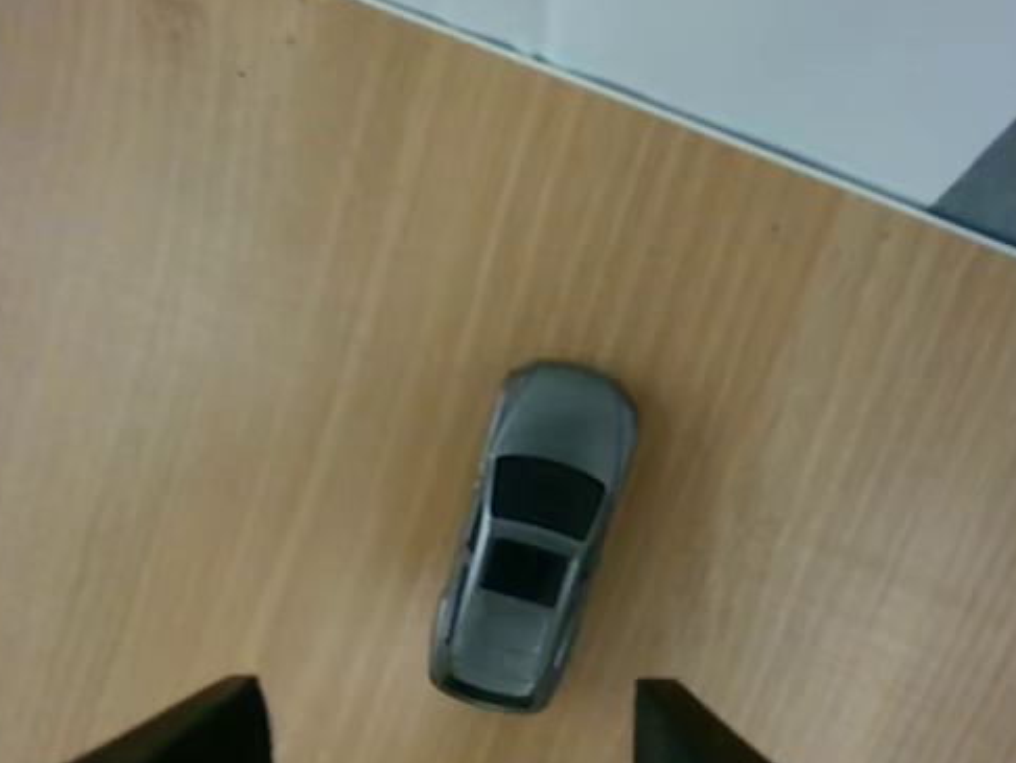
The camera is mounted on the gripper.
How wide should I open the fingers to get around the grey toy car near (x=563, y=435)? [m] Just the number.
0.025
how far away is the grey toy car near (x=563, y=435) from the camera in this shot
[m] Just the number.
0.143
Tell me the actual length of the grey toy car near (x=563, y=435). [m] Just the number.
0.066
